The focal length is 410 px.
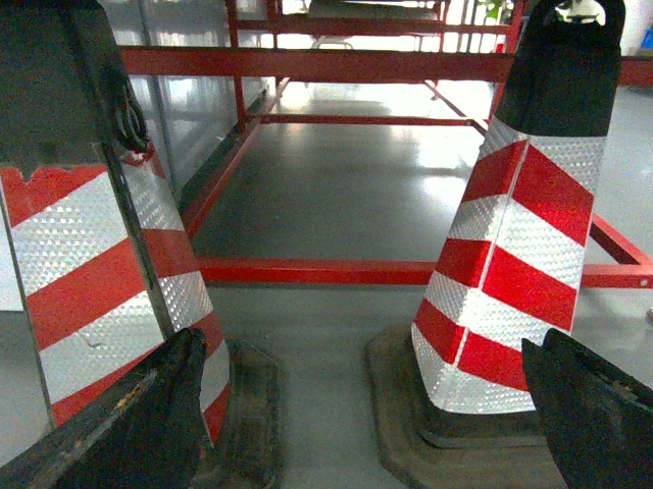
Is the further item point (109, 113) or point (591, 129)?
point (591, 129)

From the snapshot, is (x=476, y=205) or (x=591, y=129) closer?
(x=591, y=129)

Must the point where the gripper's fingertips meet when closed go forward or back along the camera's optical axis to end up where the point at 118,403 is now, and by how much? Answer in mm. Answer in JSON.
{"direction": "back", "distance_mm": 26}

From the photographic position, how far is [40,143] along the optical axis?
0.345 meters

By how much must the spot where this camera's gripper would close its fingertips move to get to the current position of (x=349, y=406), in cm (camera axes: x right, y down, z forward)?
(1.5, 24.3, 61.6)

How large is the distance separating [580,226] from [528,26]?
0.233 metres

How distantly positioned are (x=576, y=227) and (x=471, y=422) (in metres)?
0.322

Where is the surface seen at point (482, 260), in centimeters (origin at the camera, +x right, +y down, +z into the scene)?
(18.1, 0.7, 51.2)

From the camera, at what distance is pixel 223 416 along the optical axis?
597 millimetres

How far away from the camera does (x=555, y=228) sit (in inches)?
19.14

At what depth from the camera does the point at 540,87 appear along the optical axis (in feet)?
1.402

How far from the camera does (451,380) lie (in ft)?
1.911

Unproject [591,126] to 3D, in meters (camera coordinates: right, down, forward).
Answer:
(0.274, -0.138, 0.441)

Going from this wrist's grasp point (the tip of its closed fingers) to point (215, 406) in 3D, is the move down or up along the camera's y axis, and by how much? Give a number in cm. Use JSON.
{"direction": "down", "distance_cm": 18.6}

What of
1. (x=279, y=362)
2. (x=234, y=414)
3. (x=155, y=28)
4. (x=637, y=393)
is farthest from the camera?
(x=155, y=28)

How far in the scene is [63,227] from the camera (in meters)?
0.376

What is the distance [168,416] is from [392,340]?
0.762m

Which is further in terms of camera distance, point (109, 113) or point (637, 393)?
point (109, 113)

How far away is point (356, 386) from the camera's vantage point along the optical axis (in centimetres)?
75.4

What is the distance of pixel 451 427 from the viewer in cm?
61.7

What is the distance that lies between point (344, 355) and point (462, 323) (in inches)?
12.96

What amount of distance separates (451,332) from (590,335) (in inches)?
19.51

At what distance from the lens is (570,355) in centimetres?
8.6

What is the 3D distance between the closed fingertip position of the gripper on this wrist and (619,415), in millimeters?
50

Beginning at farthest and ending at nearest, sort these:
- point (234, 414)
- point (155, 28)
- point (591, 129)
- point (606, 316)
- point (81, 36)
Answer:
point (155, 28) → point (606, 316) → point (234, 414) → point (591, 129) → point (81, 36)

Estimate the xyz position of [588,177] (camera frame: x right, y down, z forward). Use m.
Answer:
(0.284, -0.087, 0.463)
